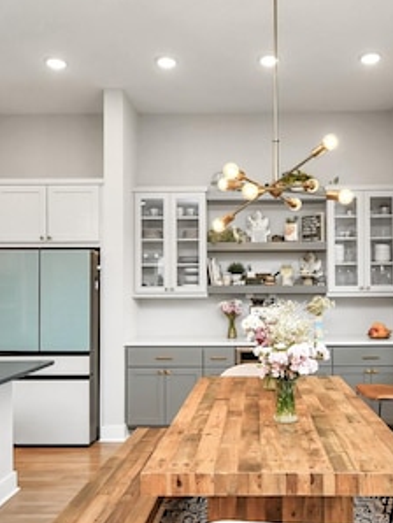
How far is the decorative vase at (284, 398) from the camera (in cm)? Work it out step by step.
Edges: (285, 379), (286, 423)
True span ~ 18.9 cm
Apparent span = sqrt((286 - 285)**2 + (423 - 379)**2) = 44 px
Focal length ~ 550 px
Distance from the camera = focal length * true span / apparent span = 550 * 18.9 / 44 = 236.2 cm
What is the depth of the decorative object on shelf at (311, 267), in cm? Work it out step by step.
Edges: (312, 252), (312, 286)
True span ~ 32.6 cm
Apparent span = 286 - 252 = 34 px
Distance from the camera = focal length * true span / apparent span = 550 * 32.6 / 34 = 527.4 cm
